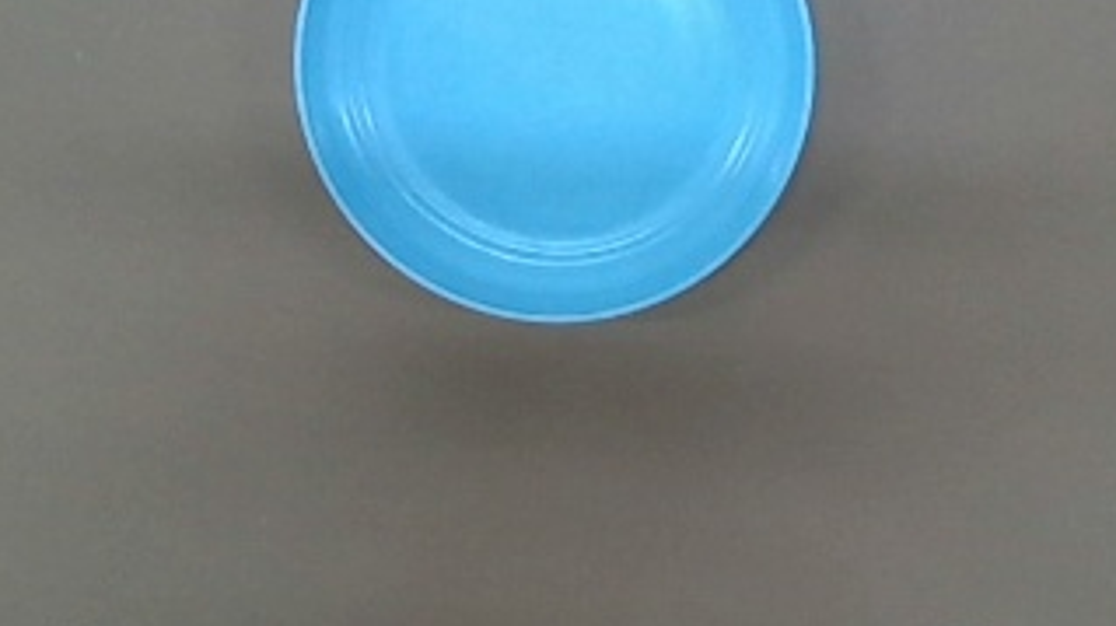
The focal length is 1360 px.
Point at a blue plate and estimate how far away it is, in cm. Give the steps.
Pixel: (551, 15)
Opposite edges: (295, 64), (813, 64)
Span in the image = 813 - 295 = 518 px
Real span ~ 19.7 cm
Distance from the camera = focal length * real span / span in the image = 1360 * 19.7 / 518 = 51.7 cm
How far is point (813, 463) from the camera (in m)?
0.57
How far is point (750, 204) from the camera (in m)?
0.53
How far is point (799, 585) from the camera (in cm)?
57.6
